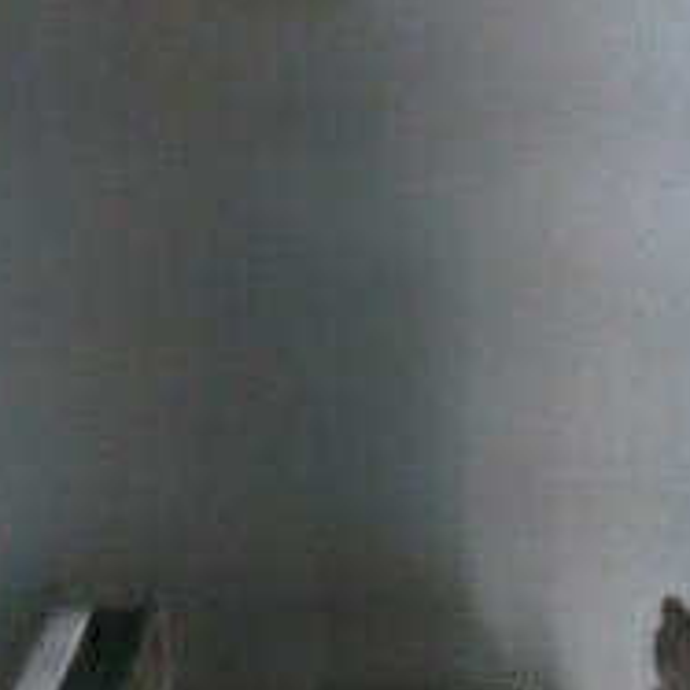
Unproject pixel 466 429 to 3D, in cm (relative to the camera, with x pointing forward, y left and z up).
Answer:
(14.8, -3.1, -1.2)

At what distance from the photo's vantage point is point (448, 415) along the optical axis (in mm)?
147

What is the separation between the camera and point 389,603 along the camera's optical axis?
6.00 inches

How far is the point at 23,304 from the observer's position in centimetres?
14.0

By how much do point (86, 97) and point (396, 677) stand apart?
0.361 ft

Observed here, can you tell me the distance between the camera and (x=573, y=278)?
14.4cm

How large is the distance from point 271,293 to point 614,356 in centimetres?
8.7

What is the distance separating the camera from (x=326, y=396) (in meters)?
0.145

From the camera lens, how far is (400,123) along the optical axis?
138mm

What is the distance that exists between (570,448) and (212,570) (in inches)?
3.68

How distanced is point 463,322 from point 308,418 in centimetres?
4.1

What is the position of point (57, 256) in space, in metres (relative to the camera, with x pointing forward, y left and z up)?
(0.139, 0.067, 0.012)

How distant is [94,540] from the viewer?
0.483 feet

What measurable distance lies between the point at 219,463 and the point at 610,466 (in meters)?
0.101

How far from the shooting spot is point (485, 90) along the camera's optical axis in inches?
5.42

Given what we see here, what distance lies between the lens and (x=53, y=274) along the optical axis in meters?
0.139

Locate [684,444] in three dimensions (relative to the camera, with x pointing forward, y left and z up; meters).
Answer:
(0.150, -0.089, -0.015)

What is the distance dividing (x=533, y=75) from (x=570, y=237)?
0.024m
